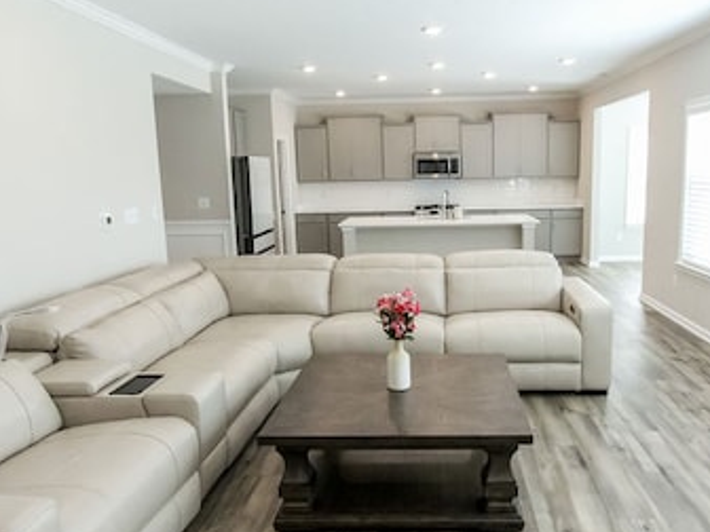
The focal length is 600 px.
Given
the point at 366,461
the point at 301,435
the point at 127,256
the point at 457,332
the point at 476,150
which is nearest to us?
the point at 301,435

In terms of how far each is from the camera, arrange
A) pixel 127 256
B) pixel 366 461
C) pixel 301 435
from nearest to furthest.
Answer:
1. pixel 301 435
2. pixel 366 461
3. pixel 127 256

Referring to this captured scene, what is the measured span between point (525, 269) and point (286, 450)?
8.09 feet

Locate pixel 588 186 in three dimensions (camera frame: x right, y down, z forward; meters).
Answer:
(3.40, -1.14, 8.41)

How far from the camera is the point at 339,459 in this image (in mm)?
3099

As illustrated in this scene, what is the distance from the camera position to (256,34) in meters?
4.89

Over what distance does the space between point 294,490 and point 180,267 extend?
236cm

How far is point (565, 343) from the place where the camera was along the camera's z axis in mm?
3729

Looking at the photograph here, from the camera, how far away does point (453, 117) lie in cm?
889

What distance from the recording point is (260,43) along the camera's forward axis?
5205mm

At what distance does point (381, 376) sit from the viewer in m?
3.10

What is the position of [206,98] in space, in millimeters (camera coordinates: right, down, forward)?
(-1507, -1730, 6337)

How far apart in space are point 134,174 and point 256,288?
4.12 feet

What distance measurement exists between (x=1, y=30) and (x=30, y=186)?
31.9 inches

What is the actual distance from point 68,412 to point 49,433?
0.12m

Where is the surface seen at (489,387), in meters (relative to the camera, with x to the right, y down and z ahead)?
(0.67, 0.60, 2.88)

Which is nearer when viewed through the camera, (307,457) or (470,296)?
(307,457)

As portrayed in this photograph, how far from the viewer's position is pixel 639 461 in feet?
9.50

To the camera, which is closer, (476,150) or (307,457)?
(307,457)

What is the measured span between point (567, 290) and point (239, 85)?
5.20m

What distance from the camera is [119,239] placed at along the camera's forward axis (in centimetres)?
444

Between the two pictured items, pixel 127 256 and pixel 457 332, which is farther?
pixel 127 256

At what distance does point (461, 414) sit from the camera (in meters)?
2.58
